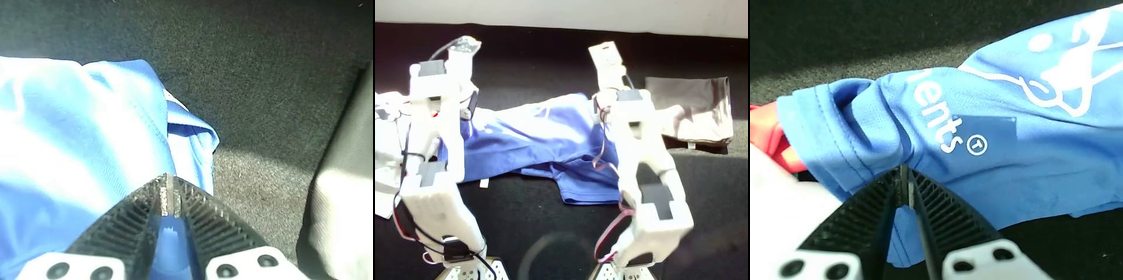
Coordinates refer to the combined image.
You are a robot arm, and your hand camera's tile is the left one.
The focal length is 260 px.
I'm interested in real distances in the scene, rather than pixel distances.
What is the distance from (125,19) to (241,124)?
0.370ft

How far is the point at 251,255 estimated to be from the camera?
0.078 m

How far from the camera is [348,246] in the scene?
0.173m

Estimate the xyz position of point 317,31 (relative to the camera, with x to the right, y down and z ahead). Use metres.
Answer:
(0.100, -0.079, 0.199)

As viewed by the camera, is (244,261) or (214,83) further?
(214,83)

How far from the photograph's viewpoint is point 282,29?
0.198 meters

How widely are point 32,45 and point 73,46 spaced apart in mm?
29

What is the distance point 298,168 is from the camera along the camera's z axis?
19.5 centimetres

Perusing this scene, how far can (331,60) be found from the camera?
0.199 meters

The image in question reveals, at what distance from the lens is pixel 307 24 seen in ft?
0.654

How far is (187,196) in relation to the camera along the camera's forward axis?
0.380 feet

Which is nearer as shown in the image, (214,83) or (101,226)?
(101,226)

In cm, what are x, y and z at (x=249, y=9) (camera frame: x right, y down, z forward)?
(4.9, -9.5, 19.7)

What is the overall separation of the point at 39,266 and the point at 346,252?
181 millimetres

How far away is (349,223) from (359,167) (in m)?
0.040

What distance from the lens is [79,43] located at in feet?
0.624

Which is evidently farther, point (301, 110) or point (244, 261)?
point (301, 110)
